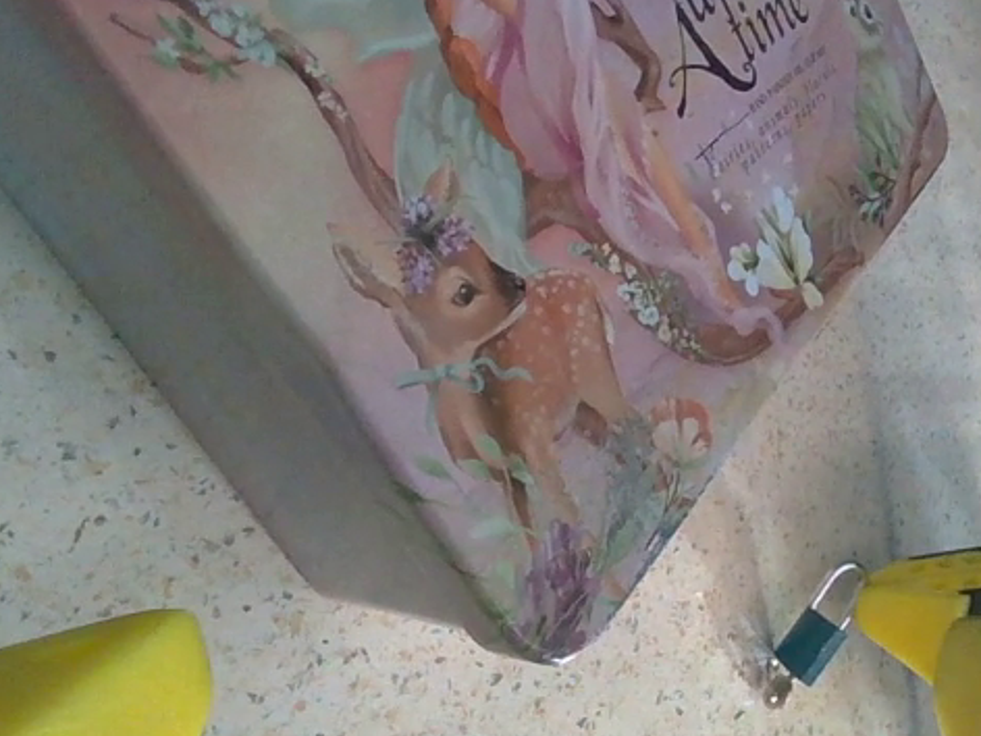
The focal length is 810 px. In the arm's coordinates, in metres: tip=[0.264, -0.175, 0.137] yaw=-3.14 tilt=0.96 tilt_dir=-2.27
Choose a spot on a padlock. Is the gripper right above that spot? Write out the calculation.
Padlock: at (815, 639)
Going straight down, the gripper lands at: (203, 587)
Offset right in the picture ≈ 0.220 m
Offset up in the picture ≈ -0.027 m
Picture right, in the arm's axes = (cos(yaw), sin(yaw)) = (cos(-3.14), sin(-3.14)) = (-1.000, -0.002)
Picture up, in the arm's axes = (-sin(yaw), cos(yaw)) = (0.002, -1.000)
Move = offset right × picture right + offset up × picture up = 0.220 × (-1.000, -0.002) + (-0.027) × (0.002, -1.000) = (-0.220, 0.027) m
Goal = tip + move = (0.264, -0.175) + (-0.220, 0.027) = (0.044, -0.148) m
Distance to move = √((-0.220)² + 0.027²) = 0.222 m
Lined up (within 0.02 m)? 0.222 ≥ 0.02, so no
